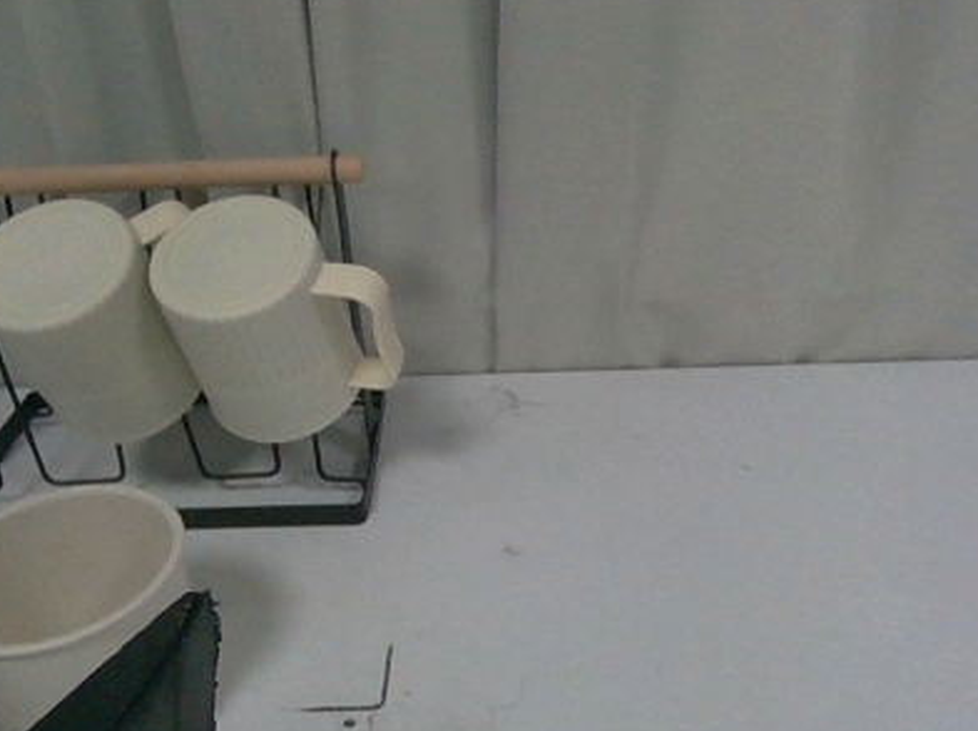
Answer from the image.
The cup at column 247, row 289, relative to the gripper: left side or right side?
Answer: Left!
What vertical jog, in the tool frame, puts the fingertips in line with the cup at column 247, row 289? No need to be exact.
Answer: Shift 11 cm down.
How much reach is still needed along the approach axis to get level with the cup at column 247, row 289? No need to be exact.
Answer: Looks like 31 cm.
